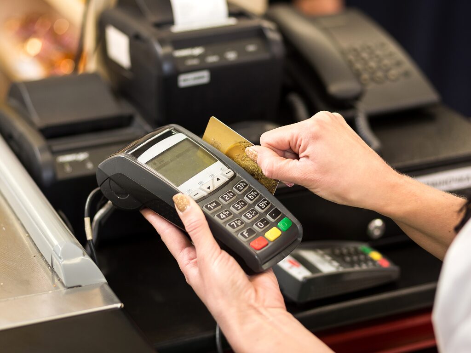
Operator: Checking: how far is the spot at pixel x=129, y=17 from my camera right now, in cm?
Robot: 92.0
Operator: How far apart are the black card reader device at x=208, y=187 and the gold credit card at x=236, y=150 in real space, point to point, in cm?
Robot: 4.4
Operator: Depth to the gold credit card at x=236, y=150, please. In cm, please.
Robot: 72.4
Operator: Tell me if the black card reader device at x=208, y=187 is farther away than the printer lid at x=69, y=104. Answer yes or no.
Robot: No.
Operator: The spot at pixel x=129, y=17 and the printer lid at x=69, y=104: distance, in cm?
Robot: 11.9
